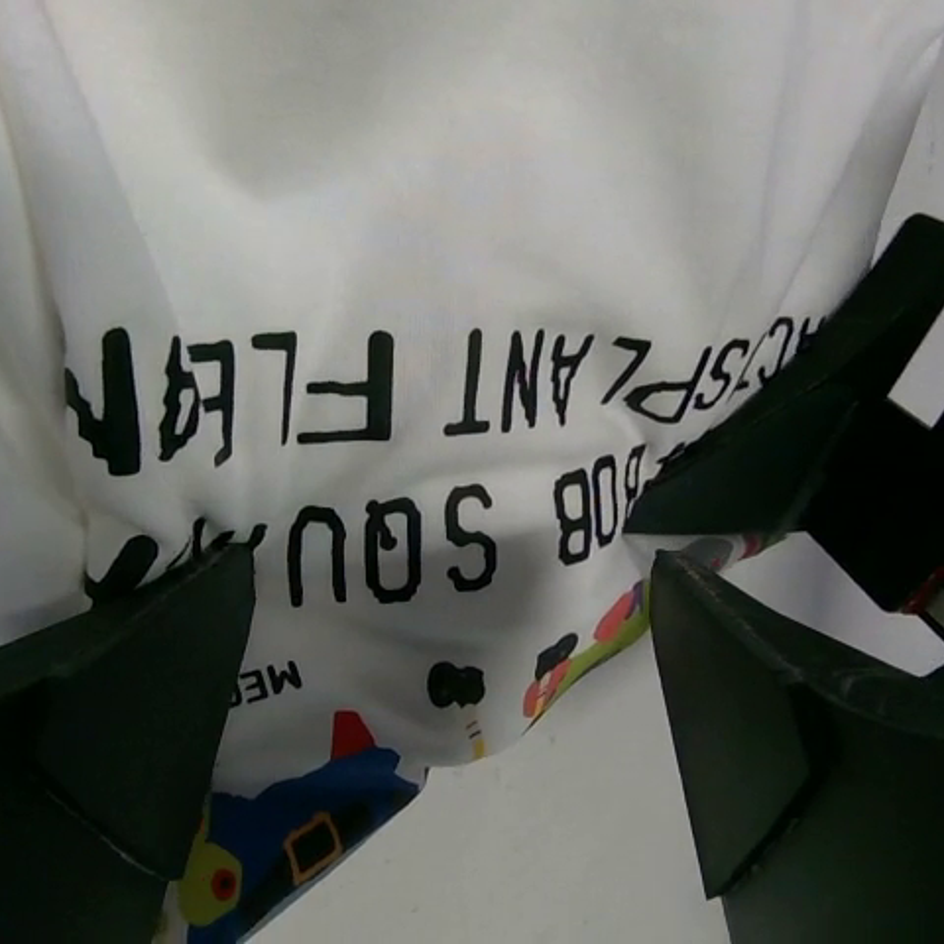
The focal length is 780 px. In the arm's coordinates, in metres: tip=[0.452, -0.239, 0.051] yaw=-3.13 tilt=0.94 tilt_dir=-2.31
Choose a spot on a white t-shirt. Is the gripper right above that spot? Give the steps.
White t-shirt: at (362, 290)
Going straight down, the gripper lands at: (422, 556)
Gap right in the image ≈ -0.015 m
Gap up in the image ≈ 0.052 m
Image right, in the arm's axes = (cos(yaw), sin(yaw)) = (cos(-3.13), sin(-3.13)) = (-1.000, -0.012)
Image up, in the arm's axes = (-sin(yaw), cos(yaw)) = (0.012, -1.000)
Move = gap right * image right + gap up * image up = -0.015 * (-1.000, -0.012) + 0.052 * (0.012, -1.000) = (0.016, -0.052) m
Target = tip + move = (0.452, -0.239) + (0.016, -0.052) = (0.468, -0.291) m
Distance to move = sqrt(0.016^2 + (-0.052)^2) = 0.054 m
Lined up (within 0.02 m)? 0.054 >= 0.02, so no
